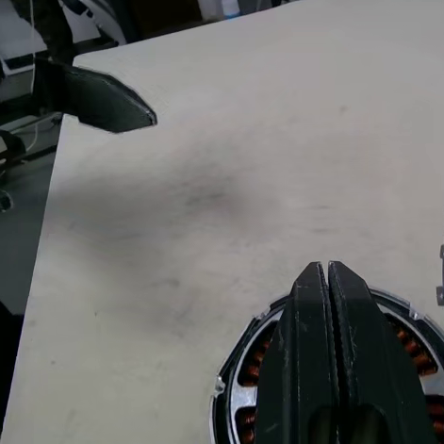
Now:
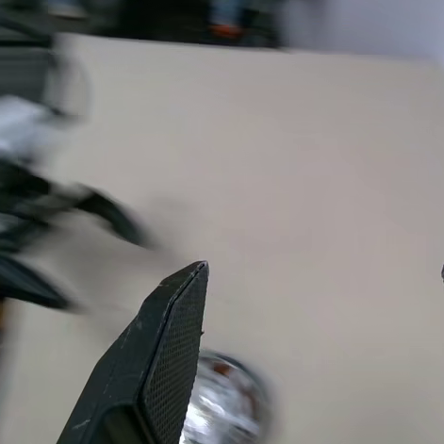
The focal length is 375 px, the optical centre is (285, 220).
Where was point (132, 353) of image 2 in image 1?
on the gripper
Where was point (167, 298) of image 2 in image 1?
on the gripper
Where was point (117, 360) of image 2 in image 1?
on the gripper
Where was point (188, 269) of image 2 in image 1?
on the gripper
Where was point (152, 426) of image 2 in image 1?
on the gripper
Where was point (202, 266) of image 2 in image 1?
on the gripper
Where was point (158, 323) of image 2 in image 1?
on the gripper
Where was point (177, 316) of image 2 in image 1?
on the gripper
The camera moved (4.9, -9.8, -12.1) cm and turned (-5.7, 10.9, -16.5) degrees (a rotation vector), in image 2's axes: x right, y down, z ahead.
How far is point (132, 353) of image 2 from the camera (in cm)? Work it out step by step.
Same point in image 1: it moves with the camera, so can't triangulate
Depth by eye ≈ 6.8 cm
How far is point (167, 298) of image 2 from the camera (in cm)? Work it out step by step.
Same point in image 1: it moves with the camera, so can't triangulate
Depth by eye ≈ 8.1 cm
